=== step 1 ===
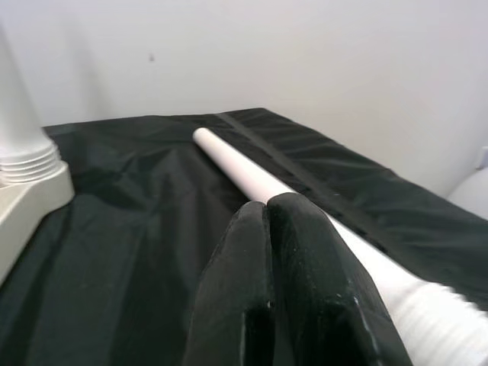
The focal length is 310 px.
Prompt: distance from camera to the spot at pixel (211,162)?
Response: about 415 mm

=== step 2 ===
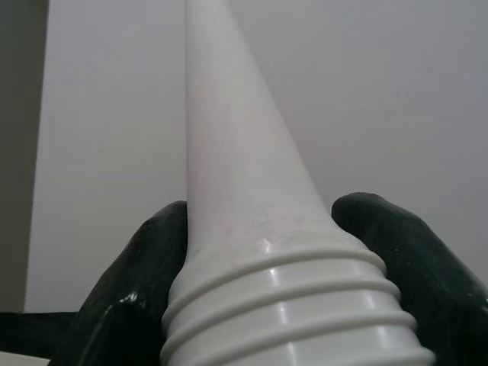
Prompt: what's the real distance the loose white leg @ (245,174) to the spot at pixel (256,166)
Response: about 4 mm

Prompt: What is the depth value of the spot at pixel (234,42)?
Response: about 101 mm

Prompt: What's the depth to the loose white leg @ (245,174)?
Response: about 69 mm

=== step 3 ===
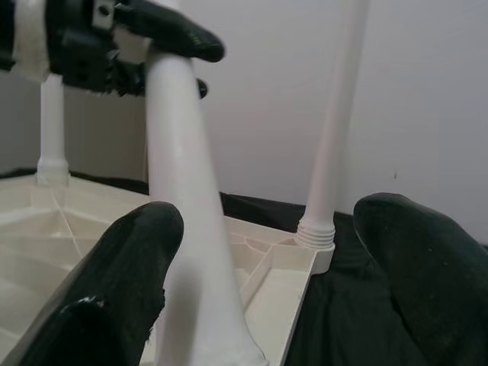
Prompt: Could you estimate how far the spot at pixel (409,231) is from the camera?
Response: about 75 mm

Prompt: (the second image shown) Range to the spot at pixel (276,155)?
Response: about 75 mm

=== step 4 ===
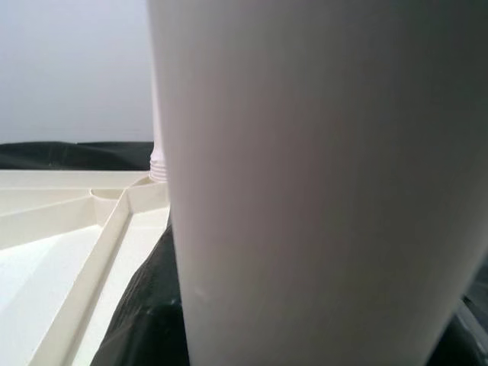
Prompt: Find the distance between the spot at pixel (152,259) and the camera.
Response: about 73 mm

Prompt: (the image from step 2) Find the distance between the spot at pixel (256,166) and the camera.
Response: about 71 mm

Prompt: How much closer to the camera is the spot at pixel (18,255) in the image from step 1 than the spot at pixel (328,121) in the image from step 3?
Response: 137 mm

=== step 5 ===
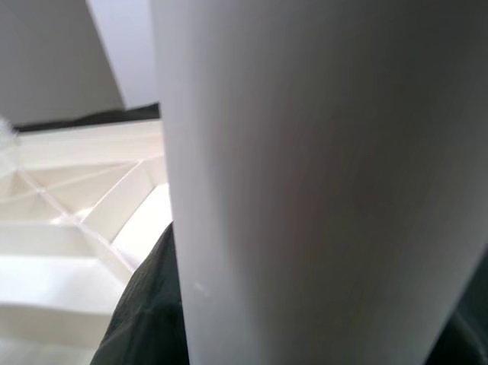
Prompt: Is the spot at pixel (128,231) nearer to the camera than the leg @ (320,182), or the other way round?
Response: the leg @ (320,182)

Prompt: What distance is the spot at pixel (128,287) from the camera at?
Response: about 67 mm

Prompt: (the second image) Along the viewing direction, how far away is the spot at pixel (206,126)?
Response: about 80 mm

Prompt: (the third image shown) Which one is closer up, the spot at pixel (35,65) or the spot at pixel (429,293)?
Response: the spot at pixel (429,293)

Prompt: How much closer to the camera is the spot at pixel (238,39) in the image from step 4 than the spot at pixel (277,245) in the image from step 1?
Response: 30 mm

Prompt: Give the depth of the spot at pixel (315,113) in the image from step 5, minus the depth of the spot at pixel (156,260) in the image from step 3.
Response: -35 mm

